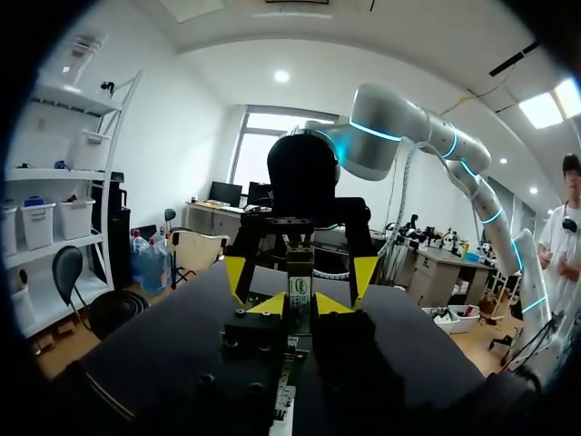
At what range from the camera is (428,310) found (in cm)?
144.9

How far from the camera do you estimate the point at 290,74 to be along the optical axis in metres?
1.878

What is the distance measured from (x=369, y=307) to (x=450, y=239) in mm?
2805

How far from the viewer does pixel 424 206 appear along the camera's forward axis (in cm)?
272.7

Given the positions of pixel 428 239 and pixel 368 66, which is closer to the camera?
pixel 368 66

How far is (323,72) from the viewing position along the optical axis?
171.8 cm

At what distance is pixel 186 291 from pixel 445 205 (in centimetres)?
367.3

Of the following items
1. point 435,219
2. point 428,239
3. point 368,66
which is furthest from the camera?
point 435,219

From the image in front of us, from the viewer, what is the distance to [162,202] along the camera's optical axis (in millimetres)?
2015

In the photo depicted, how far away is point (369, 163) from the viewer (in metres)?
0.286

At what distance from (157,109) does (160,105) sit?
0.061 meters

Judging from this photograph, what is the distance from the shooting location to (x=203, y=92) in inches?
83.06

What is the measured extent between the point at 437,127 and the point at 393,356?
0.451 m

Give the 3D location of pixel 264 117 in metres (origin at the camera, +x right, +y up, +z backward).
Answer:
(-0.633, 1.908, -3.079)

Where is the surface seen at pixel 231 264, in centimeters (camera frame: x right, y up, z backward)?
(-5.6, -3.6, -15.0)

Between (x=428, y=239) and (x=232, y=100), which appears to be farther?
(x=232, y=100)

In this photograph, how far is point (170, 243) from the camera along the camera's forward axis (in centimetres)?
114.6

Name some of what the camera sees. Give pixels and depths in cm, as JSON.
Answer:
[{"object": "module", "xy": [298, 284], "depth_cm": 10.9}]
